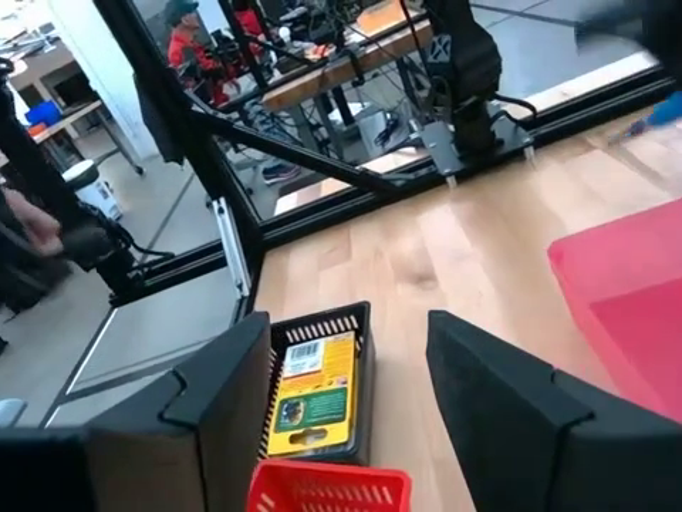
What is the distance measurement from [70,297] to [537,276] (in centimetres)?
358.6

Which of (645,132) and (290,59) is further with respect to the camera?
(290,59)

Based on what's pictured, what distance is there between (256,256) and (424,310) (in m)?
0.310

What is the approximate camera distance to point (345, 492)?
29.7 cm

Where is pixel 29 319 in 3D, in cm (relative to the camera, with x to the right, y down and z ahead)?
(-231.8, 47.1, 325.9)

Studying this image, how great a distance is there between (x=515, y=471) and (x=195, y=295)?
2620 millimetres

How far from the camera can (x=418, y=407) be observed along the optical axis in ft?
1.239

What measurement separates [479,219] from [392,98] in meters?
2.831

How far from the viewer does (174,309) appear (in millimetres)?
2519

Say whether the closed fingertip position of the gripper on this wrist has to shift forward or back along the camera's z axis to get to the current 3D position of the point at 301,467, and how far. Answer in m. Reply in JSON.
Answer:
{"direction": "forward", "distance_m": 0.191}

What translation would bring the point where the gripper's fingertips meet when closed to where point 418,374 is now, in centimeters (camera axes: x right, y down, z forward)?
(6.3, 8.5, 29.5)

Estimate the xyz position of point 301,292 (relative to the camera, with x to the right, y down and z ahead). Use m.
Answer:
(-0.050, 0.046, 0.583)

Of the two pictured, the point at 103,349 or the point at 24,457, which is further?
the point at 103,349

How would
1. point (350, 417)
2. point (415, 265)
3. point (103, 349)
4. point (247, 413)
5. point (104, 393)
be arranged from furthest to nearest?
point (103, 349), point (104, 393), point (415, 265), point (350, 417), point (247, 413)

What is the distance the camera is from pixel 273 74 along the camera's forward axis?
2.063 m

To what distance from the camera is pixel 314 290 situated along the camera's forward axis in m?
0.574

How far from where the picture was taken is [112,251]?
73.0cm

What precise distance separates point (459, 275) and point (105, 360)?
93.06 inches

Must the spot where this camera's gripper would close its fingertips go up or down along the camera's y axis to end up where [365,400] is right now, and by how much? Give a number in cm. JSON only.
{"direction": "down", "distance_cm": 9.6}

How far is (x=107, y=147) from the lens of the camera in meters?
5.123

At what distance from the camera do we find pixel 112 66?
4.883 metres

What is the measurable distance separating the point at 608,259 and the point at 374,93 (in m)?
3.233

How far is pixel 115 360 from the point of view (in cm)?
230.8

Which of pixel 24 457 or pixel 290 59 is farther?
pixel 290 59

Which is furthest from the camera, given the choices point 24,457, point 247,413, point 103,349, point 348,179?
point 103,349

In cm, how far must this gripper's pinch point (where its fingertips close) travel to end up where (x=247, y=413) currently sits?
3.6

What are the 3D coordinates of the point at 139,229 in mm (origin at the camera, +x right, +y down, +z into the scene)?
(-1684, -220, 3746)
